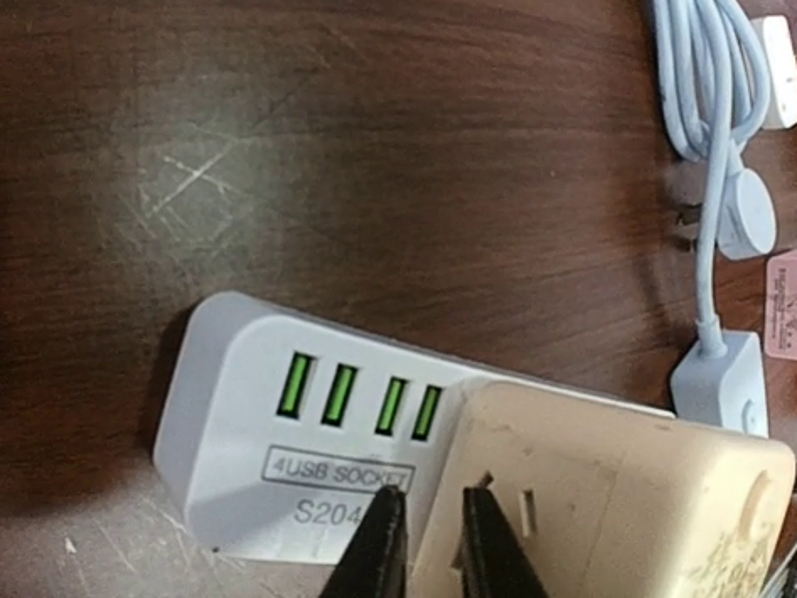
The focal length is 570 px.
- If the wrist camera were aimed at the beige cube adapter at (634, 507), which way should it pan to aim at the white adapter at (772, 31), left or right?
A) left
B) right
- B
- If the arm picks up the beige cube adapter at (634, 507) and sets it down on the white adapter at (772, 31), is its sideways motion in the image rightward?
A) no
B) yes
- B
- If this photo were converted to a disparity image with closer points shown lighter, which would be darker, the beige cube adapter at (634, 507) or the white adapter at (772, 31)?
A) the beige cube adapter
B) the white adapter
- B
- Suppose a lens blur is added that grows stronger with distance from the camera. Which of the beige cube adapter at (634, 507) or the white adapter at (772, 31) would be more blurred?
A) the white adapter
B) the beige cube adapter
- A
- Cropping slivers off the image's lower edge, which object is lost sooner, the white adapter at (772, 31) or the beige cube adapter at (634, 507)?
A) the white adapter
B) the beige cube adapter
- B
